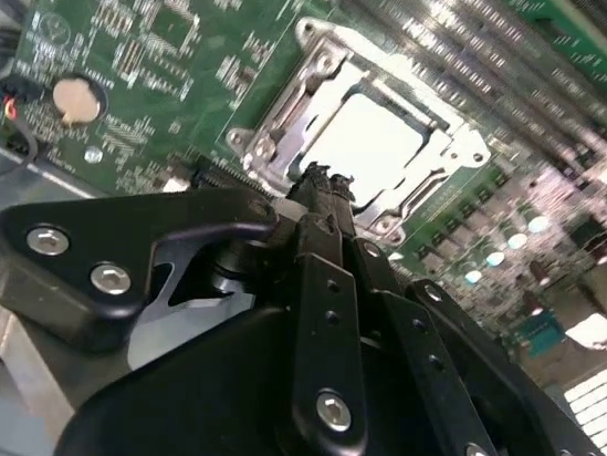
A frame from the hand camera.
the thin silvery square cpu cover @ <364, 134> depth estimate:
7.3 inches
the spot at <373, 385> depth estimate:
3.2 inches
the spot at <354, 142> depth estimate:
7.4 inches
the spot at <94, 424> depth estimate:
2.1 inches
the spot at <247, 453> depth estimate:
2.3 inches
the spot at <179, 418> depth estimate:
2.3 inches
